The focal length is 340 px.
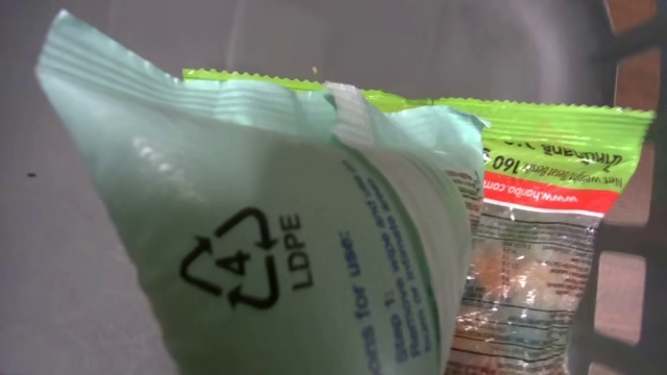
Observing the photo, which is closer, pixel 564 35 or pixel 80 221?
pixel 80 221

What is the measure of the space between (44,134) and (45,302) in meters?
0.048

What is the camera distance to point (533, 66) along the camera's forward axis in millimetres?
129

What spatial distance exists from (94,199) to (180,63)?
0.160 ft

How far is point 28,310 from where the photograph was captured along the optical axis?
0.095 metres

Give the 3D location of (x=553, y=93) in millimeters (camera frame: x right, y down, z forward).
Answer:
(85, -37, 129)

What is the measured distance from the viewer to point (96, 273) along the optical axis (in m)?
0.098

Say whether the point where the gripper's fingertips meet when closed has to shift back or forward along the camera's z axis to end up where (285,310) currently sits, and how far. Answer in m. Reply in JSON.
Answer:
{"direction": "back", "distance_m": 0.038}

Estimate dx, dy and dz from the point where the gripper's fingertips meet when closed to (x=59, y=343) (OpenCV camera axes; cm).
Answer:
(-7.8, 1.1, 0.1)

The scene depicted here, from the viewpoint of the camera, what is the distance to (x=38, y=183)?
9.6cm

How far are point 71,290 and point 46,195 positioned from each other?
0.028 metres

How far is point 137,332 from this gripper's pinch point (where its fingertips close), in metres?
0.059

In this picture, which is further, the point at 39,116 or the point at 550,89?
the point at 550,89

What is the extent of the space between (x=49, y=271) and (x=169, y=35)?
78mm

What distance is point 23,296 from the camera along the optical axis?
0.310 feet

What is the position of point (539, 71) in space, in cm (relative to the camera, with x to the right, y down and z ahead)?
(7.9, -4.5, 12.9)

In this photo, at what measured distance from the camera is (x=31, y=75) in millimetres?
97

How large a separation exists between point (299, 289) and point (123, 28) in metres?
0.099

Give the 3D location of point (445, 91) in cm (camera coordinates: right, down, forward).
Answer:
(4.0, -3.5, 12.2)

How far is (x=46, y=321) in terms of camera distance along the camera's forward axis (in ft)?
0.313

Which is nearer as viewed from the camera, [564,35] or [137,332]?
[137,332]

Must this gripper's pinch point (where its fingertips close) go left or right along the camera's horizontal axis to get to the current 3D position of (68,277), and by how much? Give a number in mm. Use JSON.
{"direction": "left", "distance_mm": 76}

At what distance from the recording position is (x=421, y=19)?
0.122 meters

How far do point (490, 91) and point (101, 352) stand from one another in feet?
0.507

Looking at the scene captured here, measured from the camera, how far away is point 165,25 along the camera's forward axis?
105 mm
